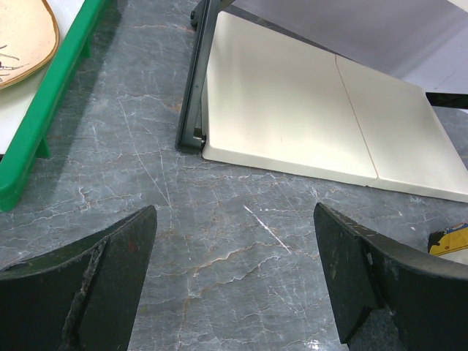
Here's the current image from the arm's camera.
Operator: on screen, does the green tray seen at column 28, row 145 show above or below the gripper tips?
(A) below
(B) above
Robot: B
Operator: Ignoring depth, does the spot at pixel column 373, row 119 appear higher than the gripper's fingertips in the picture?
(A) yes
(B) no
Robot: A
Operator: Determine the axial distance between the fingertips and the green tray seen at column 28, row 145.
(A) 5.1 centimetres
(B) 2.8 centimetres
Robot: A
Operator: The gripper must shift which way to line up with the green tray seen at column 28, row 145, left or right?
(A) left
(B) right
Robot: A
